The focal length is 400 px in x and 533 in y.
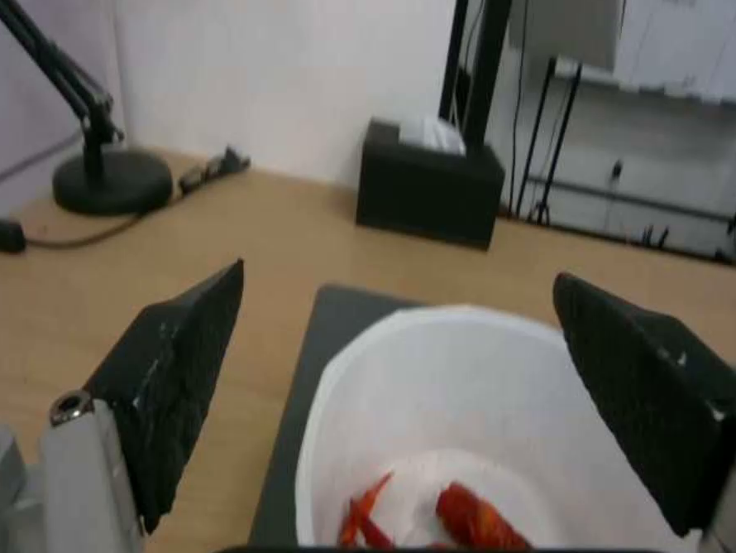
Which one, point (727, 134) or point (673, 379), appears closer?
point (673, 379)

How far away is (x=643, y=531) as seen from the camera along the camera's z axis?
231 millimetres

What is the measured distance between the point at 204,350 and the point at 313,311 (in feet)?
1.071

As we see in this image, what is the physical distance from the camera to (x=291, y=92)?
2.146ft

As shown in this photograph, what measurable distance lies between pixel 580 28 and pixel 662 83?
50.76 inches

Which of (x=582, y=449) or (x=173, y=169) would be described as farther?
(x=173, y=169)

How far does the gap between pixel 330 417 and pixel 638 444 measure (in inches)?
6.02

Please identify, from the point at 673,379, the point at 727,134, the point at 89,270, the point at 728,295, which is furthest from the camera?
the point at 727,134

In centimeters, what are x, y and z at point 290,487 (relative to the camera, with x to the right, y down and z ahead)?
(-5.5, 11.1, 28.0)

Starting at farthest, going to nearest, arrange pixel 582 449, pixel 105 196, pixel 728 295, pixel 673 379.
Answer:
pixel 728 295 → pixel 105 196 → pixel 582 449 → pixel 673 379

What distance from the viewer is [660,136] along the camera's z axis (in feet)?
8.690

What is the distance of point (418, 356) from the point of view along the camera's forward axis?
0.901ft

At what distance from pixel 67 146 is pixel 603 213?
3120 mm

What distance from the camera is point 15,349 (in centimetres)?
33.0

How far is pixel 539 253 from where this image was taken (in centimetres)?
61.8

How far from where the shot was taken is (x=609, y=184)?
281.0cm

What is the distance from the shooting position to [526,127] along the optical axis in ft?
8.863

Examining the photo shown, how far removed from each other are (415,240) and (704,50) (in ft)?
8.841

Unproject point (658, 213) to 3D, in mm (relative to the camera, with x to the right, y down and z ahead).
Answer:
(2055, -331, 2829)

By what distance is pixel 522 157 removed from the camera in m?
2.767

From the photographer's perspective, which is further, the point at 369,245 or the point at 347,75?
the point at 347,75

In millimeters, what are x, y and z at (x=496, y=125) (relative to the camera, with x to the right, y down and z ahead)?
(881, -778, 2766)
